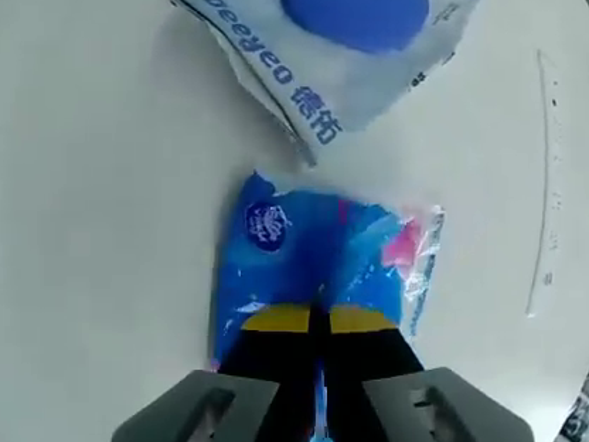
Prompt: Depth of the long narrow strip at <550, 184> from the viewer? Roughly is fine.
Response: 222 millimetres

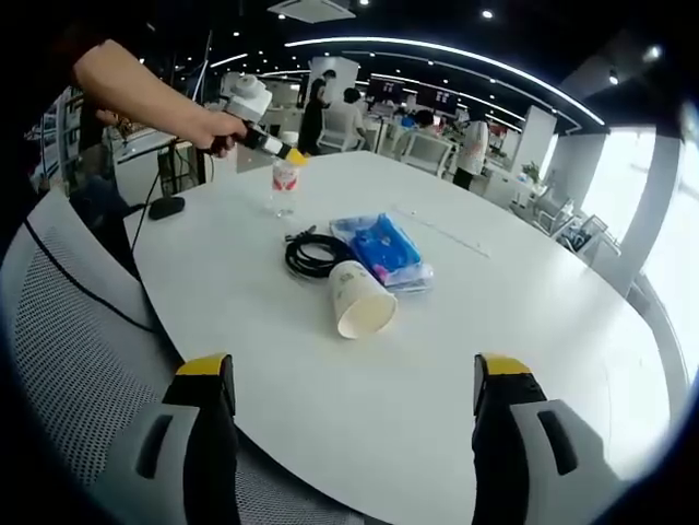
Prompt: Depth of the tipped paper cup at <358, 298> from the viewer? Roughly is fine.
Response: 245 millimetres

